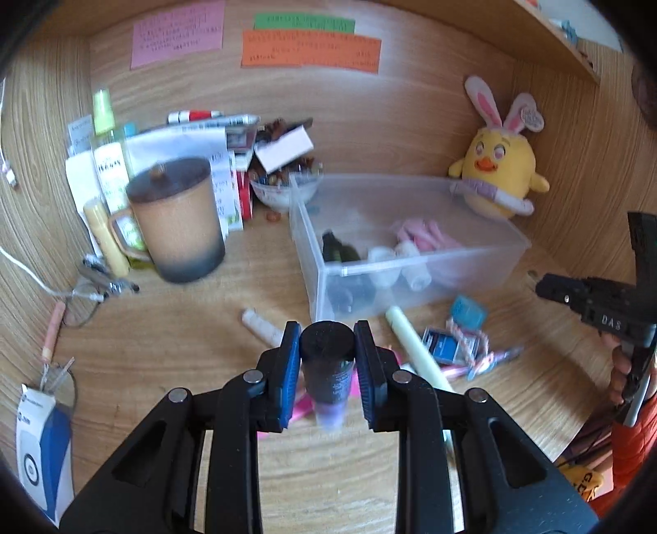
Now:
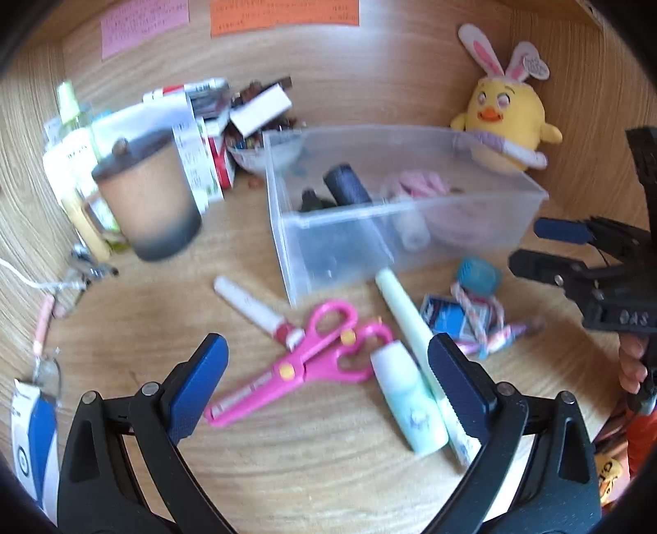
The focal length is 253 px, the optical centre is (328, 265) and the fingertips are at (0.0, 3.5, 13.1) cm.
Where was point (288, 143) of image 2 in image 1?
[307, 185]
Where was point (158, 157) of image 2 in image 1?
[198, 189]
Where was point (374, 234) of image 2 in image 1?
[387, 278]
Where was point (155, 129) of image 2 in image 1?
[188, 156]
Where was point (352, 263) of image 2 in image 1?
[368, 301]
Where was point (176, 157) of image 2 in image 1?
[211, 188]
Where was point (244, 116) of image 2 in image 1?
[269, 154]
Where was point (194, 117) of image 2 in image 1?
[226, 150]
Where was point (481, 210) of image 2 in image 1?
[474, 260]
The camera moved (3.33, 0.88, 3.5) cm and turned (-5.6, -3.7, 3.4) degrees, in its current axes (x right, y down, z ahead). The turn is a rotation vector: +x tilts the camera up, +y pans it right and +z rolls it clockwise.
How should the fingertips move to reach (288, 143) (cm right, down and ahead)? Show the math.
Match in image 1: (307, 185)
Lens distortion: too large to triangulate
Depth by eye ≈ 24.5 cm
Right of the camera ≈ -4.2 cm
Down from the camera ≈ -13.0 cm
Offset = (right, down, depth) - fingertips = (-4.2, -13.0, 24.5) - (0.0, 3.5, 13.1) = (-4.2, -16.5, 11.4) cm
Would the fingertips close on that exact spot? no
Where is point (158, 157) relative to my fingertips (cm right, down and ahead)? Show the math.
Match in image 1: (198, 189)
Lens distortion: too large to triangulate
Depth by eye ≈ 15.8 cm
Right of the camera ≈ -13.9 cm
Down from the camera ≈ -8.8 cm
Offset = (right, down, depth) - fingertips = (-13.9, -8.8, 15.8) - (0.0, 3.5, 13.1) = (-13.9, -12.3, 2.7) cm
Would the fingertips close on that exact spot? no
